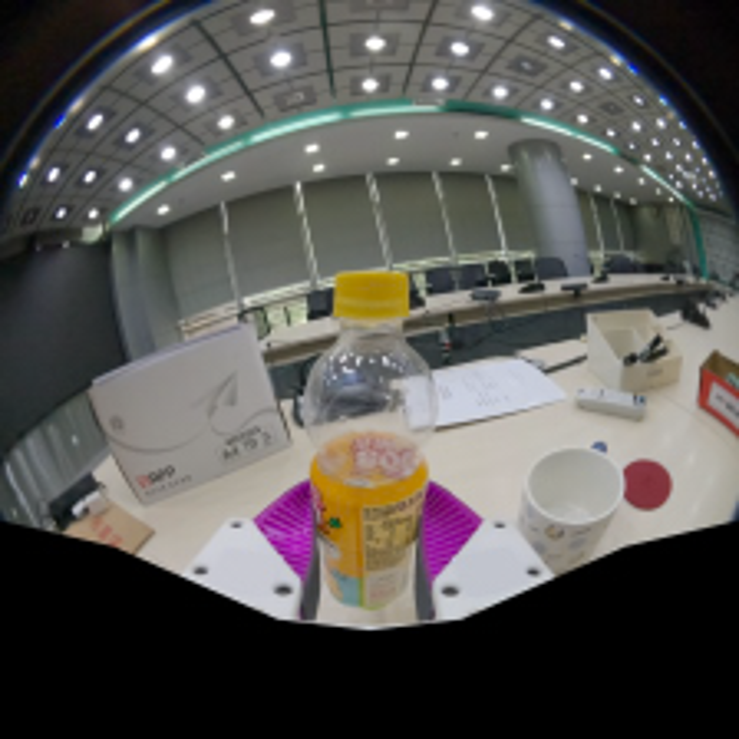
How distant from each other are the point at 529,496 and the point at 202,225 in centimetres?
572.5

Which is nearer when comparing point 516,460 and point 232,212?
point 516,460

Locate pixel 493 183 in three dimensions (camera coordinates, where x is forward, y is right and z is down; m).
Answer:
(5.024, 2.762, -4.157)

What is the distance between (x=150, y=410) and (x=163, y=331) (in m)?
4.710

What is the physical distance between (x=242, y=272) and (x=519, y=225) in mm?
6000

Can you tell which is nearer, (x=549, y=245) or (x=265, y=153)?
(x=265, y=153)

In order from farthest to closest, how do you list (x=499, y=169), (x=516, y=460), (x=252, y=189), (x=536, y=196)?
(x=499, y=169) → (x=252, y=189) → (x=536, y=196) → (x=516, y=460)

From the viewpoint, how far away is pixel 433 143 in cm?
334.4

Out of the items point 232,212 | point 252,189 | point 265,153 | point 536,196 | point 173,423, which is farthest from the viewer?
point 232,212

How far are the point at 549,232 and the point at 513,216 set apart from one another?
7.787 ft

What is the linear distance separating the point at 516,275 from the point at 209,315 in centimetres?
623.2

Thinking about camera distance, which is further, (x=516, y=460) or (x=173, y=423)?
(x=173, y=423)

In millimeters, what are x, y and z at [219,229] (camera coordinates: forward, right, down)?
(4219, -2705, -2501)

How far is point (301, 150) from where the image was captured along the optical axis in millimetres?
3001

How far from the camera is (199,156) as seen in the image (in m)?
2.344

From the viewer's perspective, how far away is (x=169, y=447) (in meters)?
0.359

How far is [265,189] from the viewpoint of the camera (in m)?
4.152

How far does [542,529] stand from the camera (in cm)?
15.6

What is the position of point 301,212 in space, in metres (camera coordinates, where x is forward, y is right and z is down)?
(4.502, -1.211, -2.770)

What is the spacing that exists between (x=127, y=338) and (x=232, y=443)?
4601mm

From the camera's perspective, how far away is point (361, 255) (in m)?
4.972

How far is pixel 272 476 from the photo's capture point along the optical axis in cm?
40.6

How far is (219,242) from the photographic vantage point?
4290 millimetres
